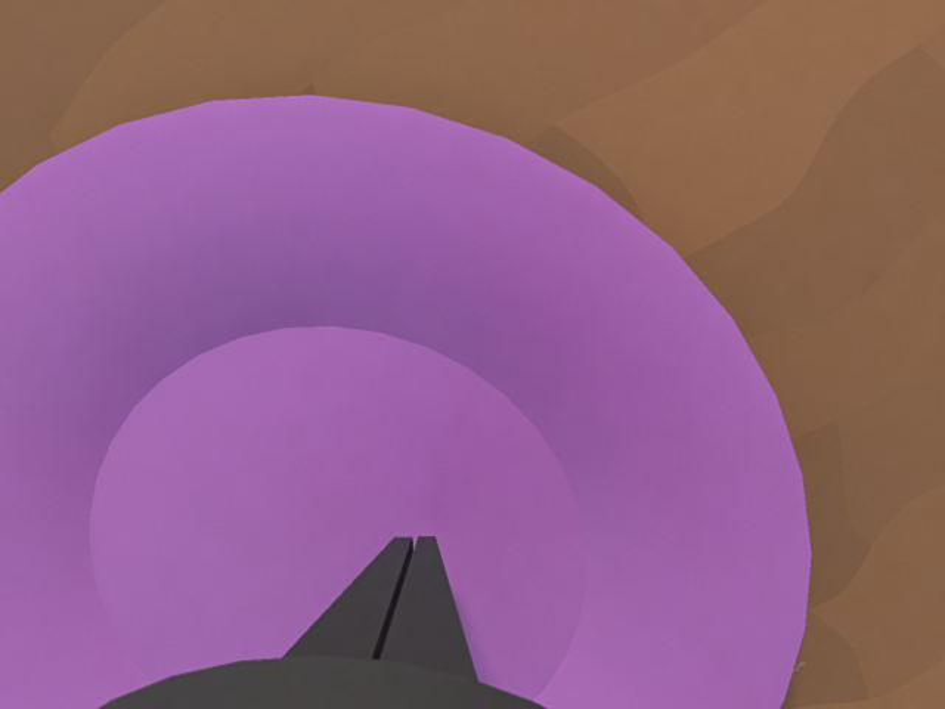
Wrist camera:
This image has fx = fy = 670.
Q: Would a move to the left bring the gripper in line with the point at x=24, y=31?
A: yes
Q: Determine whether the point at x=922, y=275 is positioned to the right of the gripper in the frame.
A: yes
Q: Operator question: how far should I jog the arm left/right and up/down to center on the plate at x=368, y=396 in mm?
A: 10 to the left and 29 up
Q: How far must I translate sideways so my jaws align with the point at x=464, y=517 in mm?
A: 9 to the right
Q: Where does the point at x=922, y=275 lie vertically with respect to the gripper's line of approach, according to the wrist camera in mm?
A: 52 up
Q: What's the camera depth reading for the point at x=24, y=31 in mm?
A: 120
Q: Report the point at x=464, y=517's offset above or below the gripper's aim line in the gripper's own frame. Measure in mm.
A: 4 up
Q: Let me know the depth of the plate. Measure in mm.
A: 130
